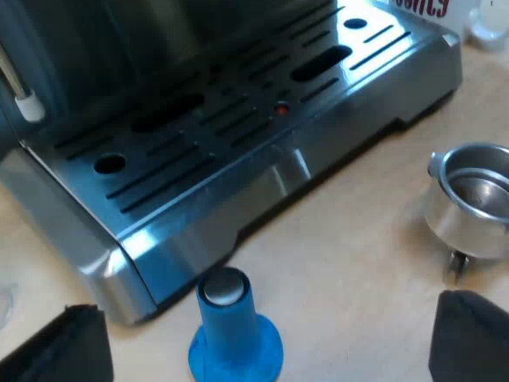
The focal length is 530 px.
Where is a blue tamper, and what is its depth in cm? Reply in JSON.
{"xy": [236, 348], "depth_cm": 25.9}
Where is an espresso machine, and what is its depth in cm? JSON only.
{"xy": [150, 123], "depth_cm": 35.8}
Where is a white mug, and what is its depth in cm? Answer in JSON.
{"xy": [455, 11], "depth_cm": 45.9}
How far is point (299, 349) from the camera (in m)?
0.296
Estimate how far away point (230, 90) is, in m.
0.370
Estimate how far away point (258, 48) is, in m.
0.402
